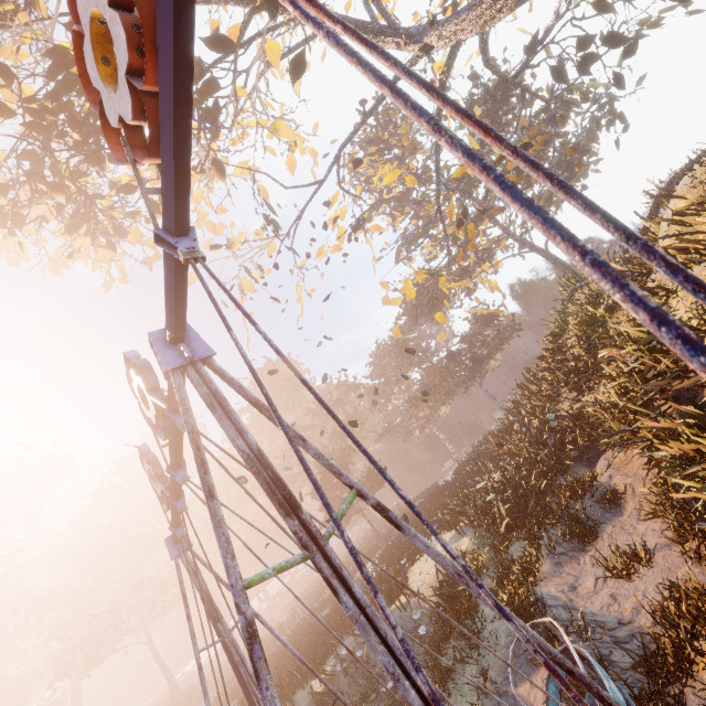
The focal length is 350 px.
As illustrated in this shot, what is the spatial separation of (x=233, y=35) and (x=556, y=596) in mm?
19882

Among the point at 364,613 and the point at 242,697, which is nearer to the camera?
the point at 364,613

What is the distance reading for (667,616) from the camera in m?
5.24

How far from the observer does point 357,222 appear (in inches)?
678

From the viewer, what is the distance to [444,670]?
8195 millimetres

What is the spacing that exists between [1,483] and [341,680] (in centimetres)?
6816

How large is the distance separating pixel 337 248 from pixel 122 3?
1701 cm

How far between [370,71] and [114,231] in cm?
1976

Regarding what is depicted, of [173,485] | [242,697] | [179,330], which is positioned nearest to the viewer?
[179,330]

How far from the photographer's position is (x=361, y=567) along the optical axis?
128 cm

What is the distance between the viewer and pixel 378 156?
37.3 meters

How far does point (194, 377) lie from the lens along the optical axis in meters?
2.80

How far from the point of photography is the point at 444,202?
1694 inches

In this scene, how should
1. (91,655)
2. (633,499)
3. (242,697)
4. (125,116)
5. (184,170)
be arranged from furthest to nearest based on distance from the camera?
1. (91,655)
2. (242,697)
3. (633,499)
4. (125,116)
5. (184,170)

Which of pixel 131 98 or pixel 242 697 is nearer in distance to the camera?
pixel 131 98

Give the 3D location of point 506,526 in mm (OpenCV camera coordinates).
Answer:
(5245, 5922, 12031)

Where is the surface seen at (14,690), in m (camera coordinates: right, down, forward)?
(-40.41, 40.28, 42.19)

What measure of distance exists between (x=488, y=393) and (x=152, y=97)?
1728 inches

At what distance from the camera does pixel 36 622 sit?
42.7 m

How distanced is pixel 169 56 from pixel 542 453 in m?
15.0

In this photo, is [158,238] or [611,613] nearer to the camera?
[158,238]

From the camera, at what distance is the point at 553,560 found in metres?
9.09

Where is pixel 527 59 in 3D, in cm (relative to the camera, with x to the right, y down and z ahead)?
(675, -1135, 1363)
